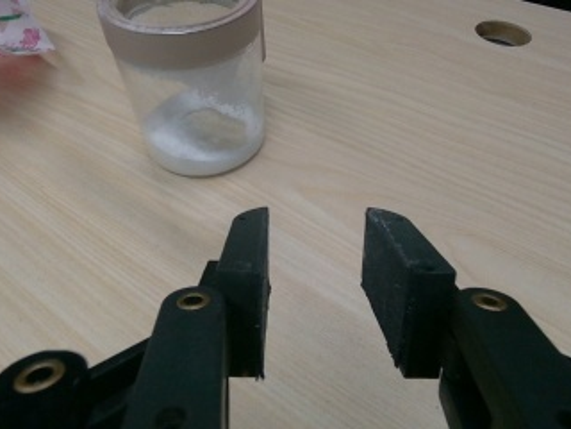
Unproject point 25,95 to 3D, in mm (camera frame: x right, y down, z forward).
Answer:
(-200, -91, 295)

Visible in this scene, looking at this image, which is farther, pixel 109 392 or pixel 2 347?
pixel 2 347

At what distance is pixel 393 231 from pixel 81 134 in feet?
0.82

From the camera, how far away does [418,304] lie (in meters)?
0.07

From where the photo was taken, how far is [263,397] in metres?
0.16

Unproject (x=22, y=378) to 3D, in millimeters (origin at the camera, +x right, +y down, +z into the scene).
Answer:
(-39, 24, 57)

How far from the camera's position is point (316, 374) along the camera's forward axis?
0.552ft

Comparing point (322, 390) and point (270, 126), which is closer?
point (322, 390)

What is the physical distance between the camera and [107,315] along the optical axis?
185mm

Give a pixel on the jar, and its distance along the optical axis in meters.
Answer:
(193, 88), 0.199 meters

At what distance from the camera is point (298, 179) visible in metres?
0.24

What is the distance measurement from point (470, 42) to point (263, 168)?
9.61 inches

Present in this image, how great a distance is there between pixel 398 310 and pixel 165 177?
0.638 feet

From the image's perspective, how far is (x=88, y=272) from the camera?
0.654ft

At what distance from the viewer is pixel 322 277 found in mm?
198

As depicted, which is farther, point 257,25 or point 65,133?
point 65,133

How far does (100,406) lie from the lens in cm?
6.3

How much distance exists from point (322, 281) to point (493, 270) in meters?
0.09
